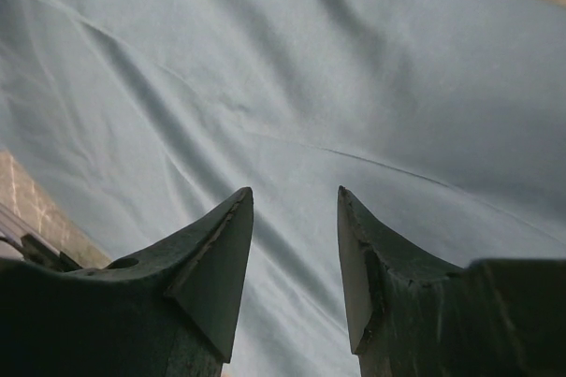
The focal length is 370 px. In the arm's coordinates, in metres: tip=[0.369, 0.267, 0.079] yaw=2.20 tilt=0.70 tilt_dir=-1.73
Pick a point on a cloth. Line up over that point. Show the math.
Cloth: pixel (185, 65)
Going straight down, the gripper lands at: (356, 146)
Gap right in the picture ~ -0.122 m
Gap up in the picture ~ 0.032 m
Picture right, in the arm's axes = (cos(yaw), sin(yaw)) = (cos(2.20), sin(2.20)) = (-0.589, 0.808)
Picture up, in the arm's axes = (-sin(yaw), cos(yaw)) = (-0.808, -0.589)
Move = gap right * picture right + gap up * picture up = -0.122 * (-0.589, 0.808) + 0.032 * (-0.808, -0.589) = (0.046, -0.117) m
Goal = tip + move = (0.369, 0.267) + (0.046, -0.117) = (0.415, 0.150) m
Length of the move = sqrt(0.046**2 + (-0.117)**2) = 0.126 m
Lined up already (within 0.02 m)? 0.126 >= 0.02, so no
